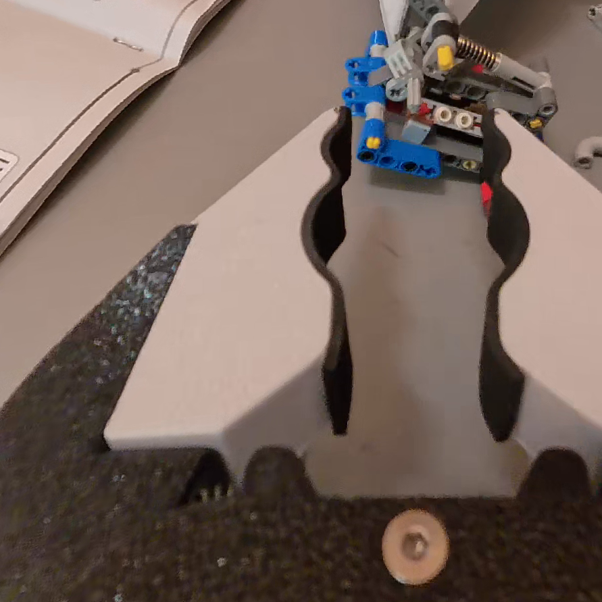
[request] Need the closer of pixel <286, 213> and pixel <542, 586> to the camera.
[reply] Pixel <542, 586>.
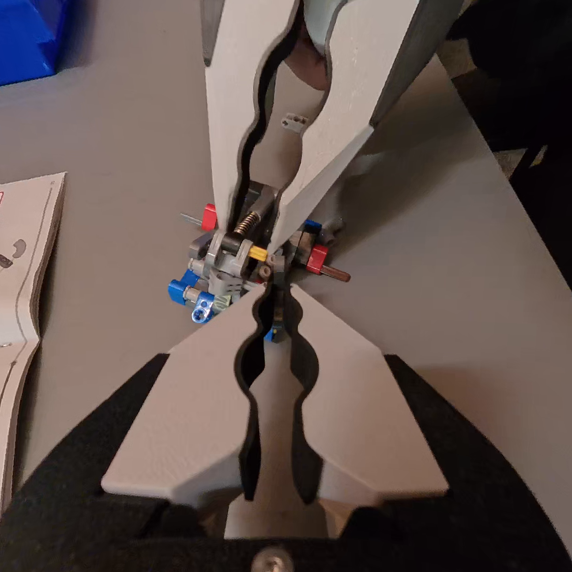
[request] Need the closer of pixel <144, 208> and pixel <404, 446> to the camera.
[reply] Pixel <404, 446>.
